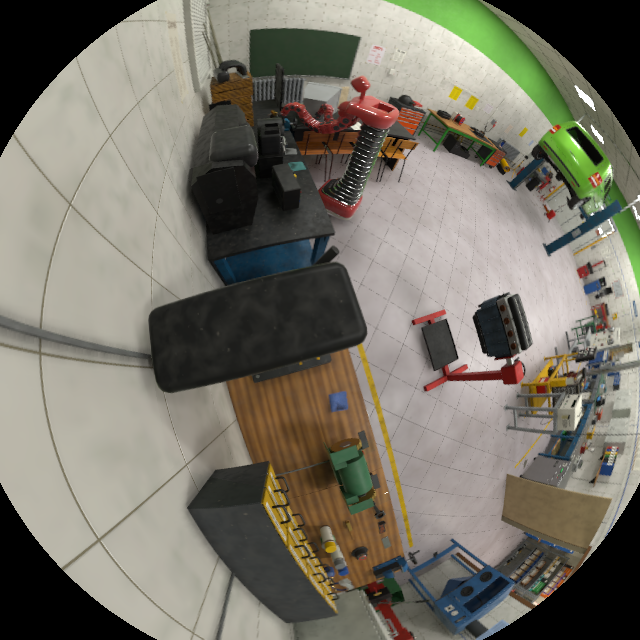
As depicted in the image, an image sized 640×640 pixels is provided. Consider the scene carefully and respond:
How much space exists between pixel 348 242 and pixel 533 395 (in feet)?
11.521

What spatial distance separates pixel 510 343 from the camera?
3.863 ft

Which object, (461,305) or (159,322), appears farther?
(461,305)

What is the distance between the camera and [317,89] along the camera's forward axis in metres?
1.451

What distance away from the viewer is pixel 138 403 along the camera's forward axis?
1.075 ft

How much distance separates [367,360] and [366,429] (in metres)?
1.020

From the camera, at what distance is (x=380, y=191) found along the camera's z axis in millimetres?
2665

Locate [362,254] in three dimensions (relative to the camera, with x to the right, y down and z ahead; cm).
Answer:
(48.1, -74.1, 234.2)

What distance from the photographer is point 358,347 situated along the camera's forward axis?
2.084 metres

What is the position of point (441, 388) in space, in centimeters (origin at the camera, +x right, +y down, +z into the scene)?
(138.3, 78.0, 211.2)

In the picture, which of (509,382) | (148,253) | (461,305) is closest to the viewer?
(148,253)

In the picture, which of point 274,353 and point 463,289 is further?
point 463,289

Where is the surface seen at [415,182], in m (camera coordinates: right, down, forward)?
(1.606, -2.312, 2.882)

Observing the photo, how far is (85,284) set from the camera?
0.227 meters

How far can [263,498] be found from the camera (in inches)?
14.51

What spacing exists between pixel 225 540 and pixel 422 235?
3278 mm

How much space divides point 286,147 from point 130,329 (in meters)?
1.980

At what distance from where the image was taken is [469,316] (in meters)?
2.398

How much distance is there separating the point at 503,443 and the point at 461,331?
79.85 inches

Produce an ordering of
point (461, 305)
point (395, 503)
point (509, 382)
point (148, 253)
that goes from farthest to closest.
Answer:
point (461, 305) > point (395, 503) > point (509, 382) > point (148, 253)

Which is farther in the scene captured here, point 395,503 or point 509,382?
point 395,503

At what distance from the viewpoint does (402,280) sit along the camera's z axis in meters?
2.342

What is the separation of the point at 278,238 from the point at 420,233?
219.4 centimetres
